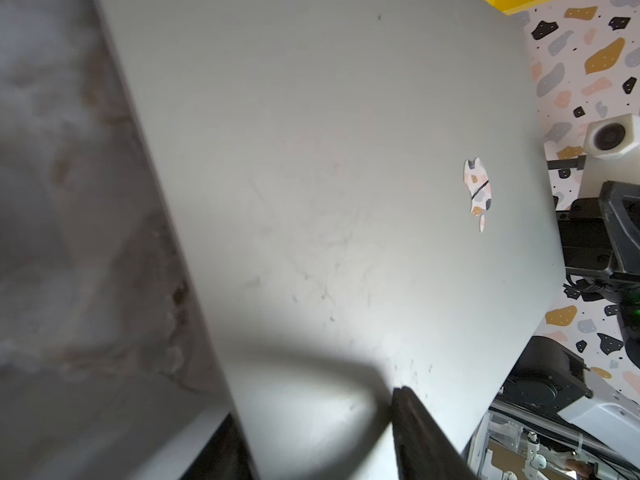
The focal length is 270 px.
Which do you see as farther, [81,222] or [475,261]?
[475,261]

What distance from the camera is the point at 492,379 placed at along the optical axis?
0.14m

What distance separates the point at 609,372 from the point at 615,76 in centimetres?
56.9

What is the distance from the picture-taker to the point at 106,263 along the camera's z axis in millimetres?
72

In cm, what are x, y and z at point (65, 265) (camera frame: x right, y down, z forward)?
(-6.1, 0.6, 6.7)

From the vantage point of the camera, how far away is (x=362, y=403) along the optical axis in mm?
84

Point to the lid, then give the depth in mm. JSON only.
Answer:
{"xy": [325, 187], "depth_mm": 78}

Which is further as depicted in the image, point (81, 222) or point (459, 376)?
point (459, 376)

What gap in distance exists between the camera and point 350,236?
8.3cm

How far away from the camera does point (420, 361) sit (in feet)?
0.33

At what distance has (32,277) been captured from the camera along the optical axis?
6.4cm

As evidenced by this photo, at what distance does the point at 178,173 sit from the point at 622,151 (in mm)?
357

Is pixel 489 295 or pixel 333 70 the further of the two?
pixel 489 295

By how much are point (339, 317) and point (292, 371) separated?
19 millimetres

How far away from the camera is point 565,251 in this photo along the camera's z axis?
25.7cm

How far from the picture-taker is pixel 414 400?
8.0 centimetres

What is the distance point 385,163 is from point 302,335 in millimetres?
62

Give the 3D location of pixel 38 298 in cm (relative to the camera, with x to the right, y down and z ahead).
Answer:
(-6.5, 1.3, 6.5)
